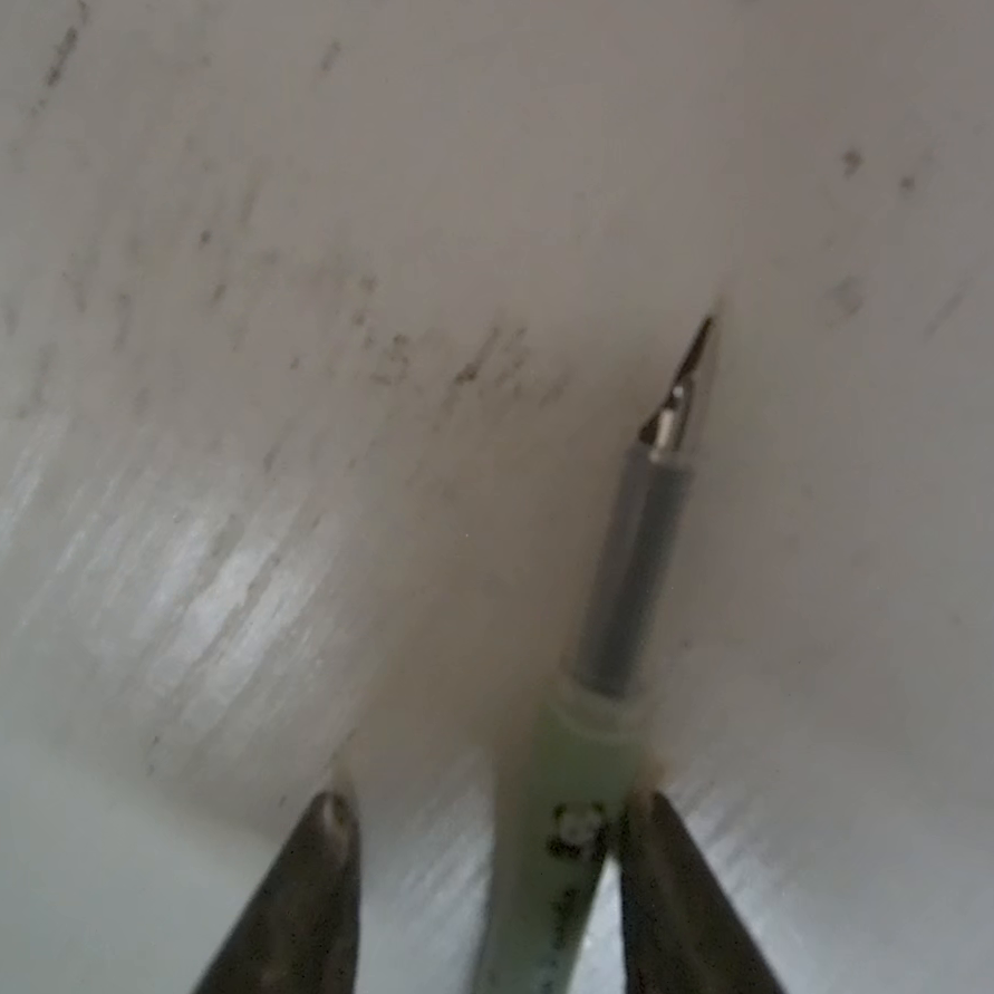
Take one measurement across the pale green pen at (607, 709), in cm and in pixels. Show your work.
True size ~ 1.2 cm
Endpoints: (551, 691), (642, 720)
Size in the image = sqrt((642 - 551)**2 + (720 - 691)**2) = 96 px
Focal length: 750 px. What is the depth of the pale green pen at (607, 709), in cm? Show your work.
Depth = focal length * true size / size in the image = 750 * 1.2 / 96 = 9.4 cm
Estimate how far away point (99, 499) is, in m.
0.089
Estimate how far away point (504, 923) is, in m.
0.099
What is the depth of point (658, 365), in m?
0.085
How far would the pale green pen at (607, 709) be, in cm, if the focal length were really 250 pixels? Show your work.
Depth = focal length * true size / size in the image = 250 * 1.2 / 96 = 3.1 cm
